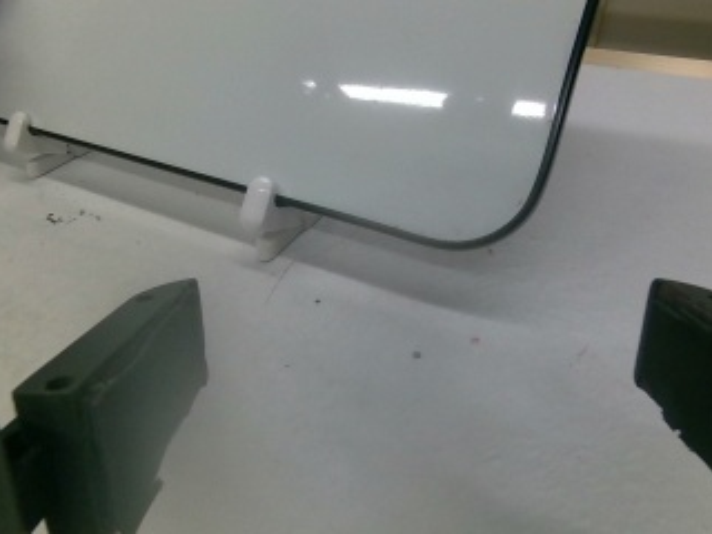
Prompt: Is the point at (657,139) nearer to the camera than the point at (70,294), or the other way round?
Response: The point at (70,294).

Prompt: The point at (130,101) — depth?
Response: 23.5 centimeters.

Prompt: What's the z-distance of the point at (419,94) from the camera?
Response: 17.5 centimeters.

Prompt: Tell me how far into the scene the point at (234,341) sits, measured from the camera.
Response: 18.0 centimeters.

